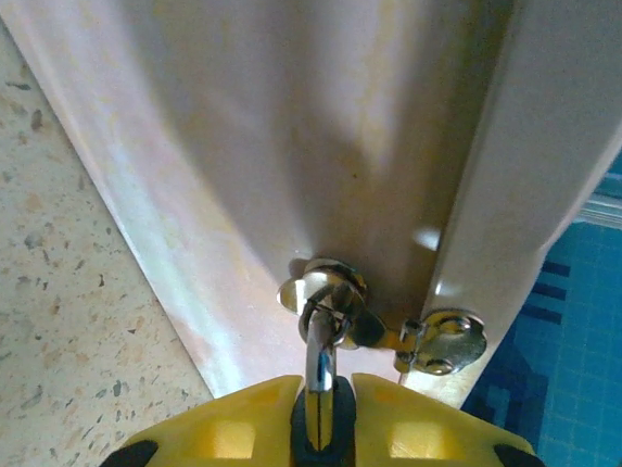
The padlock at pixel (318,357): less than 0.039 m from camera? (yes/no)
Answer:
no
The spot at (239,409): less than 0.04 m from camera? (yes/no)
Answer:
no
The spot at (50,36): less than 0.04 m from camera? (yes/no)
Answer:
no
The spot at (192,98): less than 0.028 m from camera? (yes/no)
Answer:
no
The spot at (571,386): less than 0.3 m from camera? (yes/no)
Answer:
no
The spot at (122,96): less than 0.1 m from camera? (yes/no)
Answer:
yes
